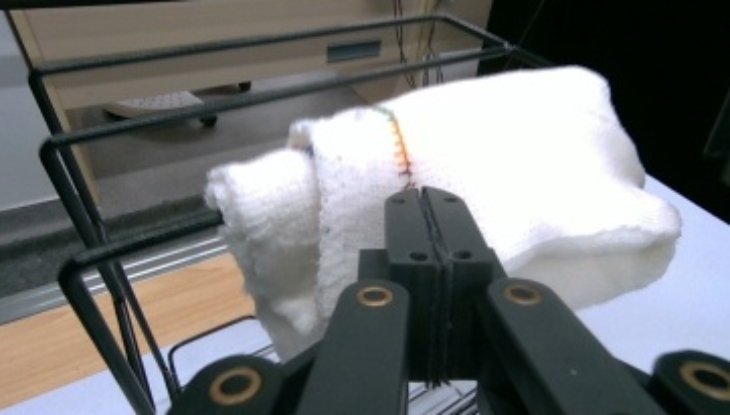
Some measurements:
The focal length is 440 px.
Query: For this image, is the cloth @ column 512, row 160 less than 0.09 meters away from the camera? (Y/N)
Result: N
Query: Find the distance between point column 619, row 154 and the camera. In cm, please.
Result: Close to 15.5 centimeters.
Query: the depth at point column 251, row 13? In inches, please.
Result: Close to 50.0 inches.
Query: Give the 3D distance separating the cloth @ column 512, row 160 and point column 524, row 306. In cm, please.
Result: Best guess: 8.7 centimeters.
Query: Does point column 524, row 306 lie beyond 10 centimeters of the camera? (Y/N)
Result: N
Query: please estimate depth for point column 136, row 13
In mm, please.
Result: Around 1127 millimeters.
